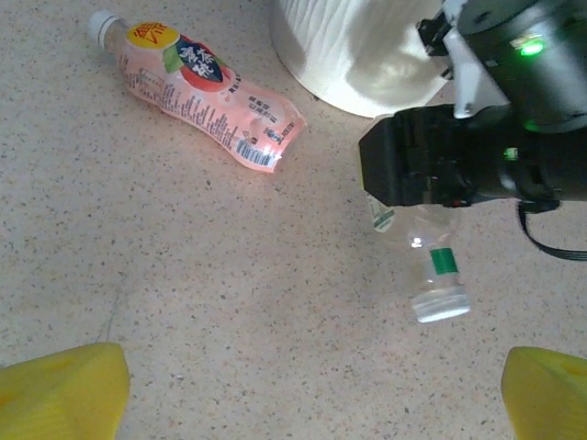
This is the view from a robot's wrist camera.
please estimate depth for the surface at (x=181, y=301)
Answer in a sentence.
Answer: The distance between the lens and the surface at (x=181, y=301) is 13.3 in.
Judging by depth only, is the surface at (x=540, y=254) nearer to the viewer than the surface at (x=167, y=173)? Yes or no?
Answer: no
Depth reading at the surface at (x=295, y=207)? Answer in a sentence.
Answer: The distance between the lens and the surface at (x=295, y=207) is 15.8 in.
